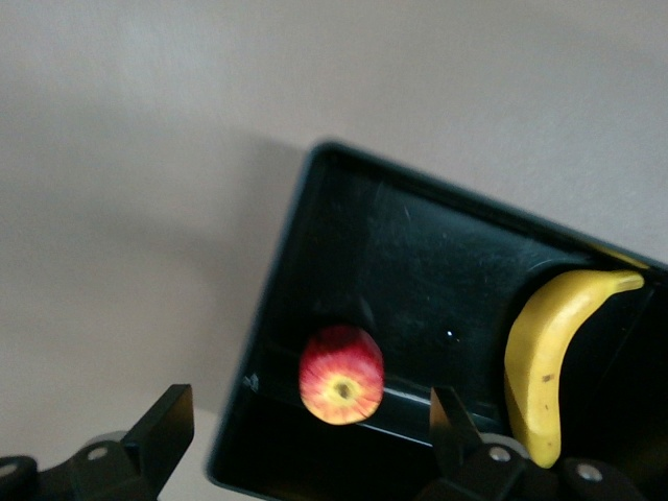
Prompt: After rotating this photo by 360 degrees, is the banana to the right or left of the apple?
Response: Right.

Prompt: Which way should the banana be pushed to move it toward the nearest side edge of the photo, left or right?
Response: Right.

